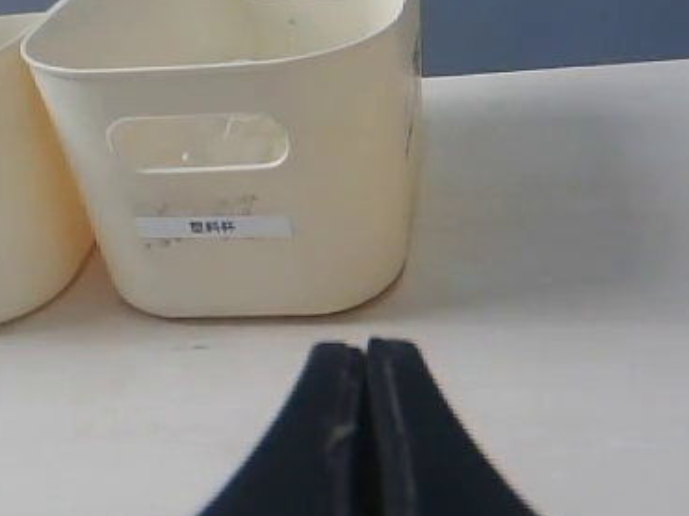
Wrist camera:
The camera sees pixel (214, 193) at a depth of 399 mm.
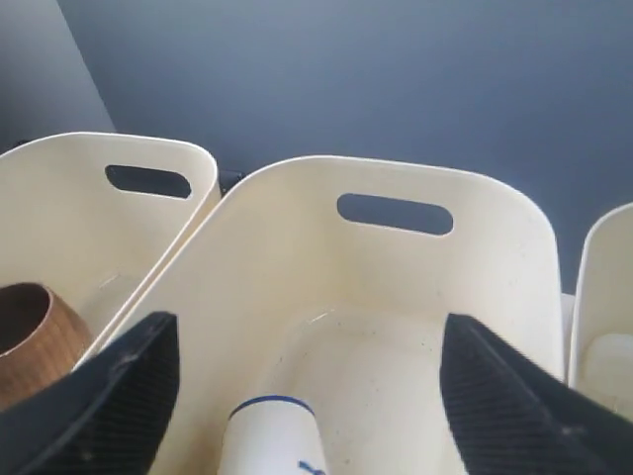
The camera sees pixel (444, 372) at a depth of 118 mm.
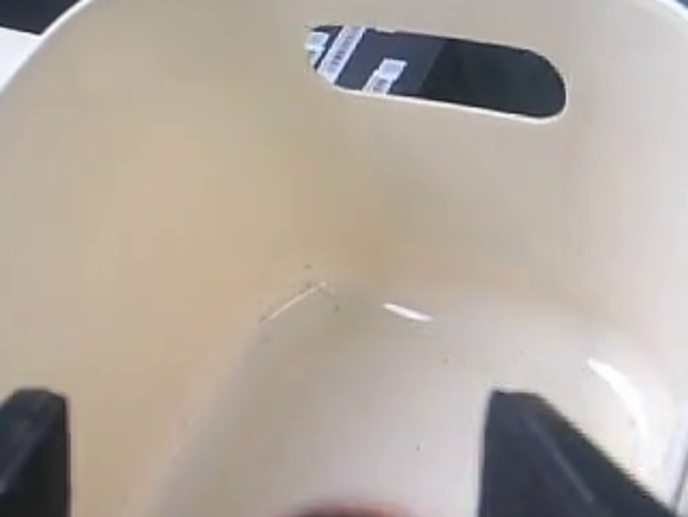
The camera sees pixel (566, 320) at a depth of 334 mm.
